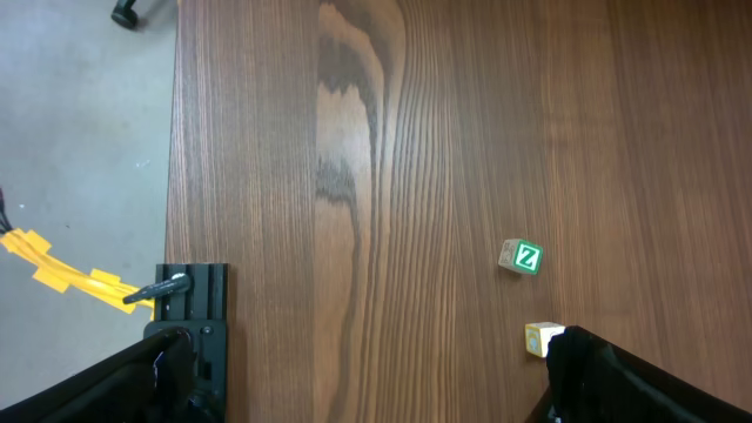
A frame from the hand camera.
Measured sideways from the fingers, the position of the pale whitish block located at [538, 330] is 17.1 centimetres right.
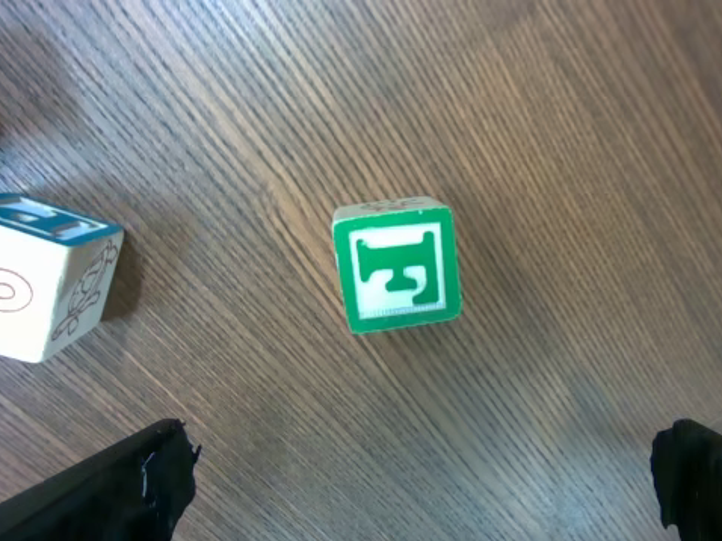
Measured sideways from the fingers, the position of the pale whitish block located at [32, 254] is 8.9 centimetres left.
